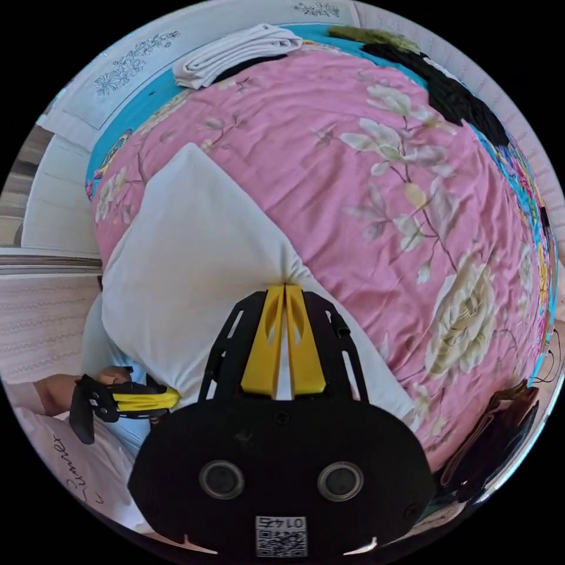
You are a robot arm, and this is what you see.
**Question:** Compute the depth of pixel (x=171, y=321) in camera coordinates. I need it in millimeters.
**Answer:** 162 millimeters.

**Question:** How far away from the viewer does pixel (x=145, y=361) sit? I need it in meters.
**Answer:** 0.175 meters.

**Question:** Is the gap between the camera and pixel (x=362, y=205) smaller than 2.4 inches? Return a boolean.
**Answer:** False

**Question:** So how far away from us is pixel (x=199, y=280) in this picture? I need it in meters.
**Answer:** 0.154 meters.

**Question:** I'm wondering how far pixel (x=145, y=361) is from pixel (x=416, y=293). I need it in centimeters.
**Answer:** 35.7 centimeters.

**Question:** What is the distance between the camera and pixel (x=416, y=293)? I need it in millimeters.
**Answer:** 143 millimeters.

